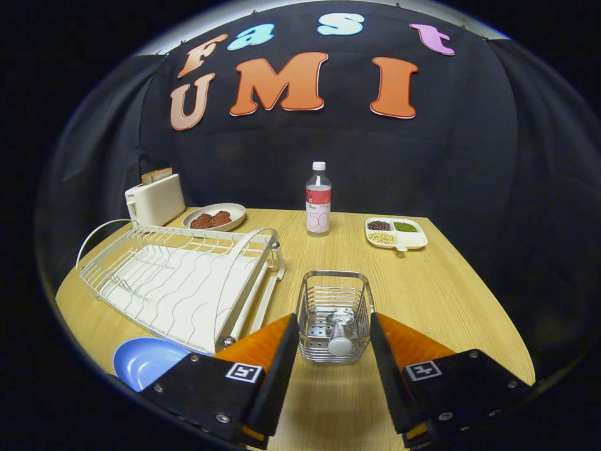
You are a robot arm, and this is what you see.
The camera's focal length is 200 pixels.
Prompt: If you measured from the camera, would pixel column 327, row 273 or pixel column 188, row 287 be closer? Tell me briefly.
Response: Pixel column 327, row 273, I think.

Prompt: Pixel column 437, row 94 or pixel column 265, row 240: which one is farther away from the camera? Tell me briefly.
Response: It would be pixel column 437, row 94.

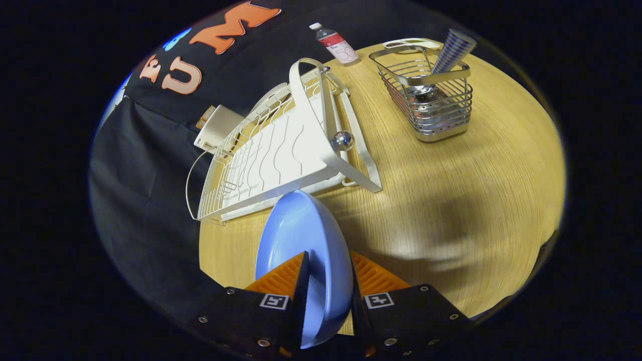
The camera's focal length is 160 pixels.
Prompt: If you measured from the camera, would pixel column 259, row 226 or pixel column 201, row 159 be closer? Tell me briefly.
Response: Pixel column 259, row 226, I think.

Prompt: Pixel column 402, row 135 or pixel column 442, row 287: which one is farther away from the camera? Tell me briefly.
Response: It would be pixel column 402, row 135.

